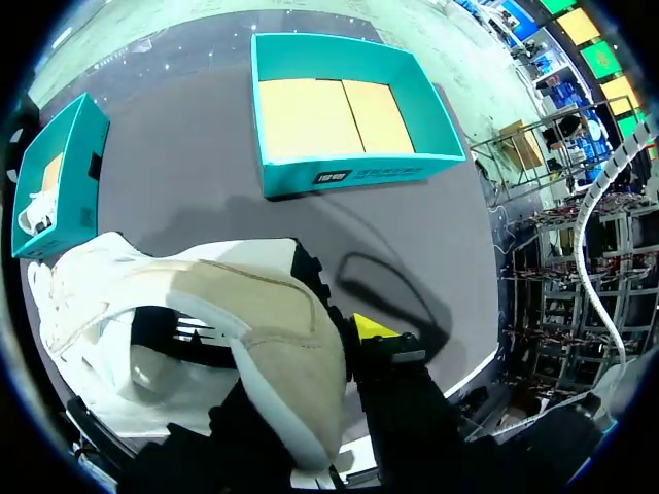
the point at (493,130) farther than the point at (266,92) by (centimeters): 162
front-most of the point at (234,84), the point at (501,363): point at (234,84)
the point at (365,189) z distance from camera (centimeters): 43
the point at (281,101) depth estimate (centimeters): 39
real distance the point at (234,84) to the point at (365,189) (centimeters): 39
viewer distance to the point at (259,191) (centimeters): 37
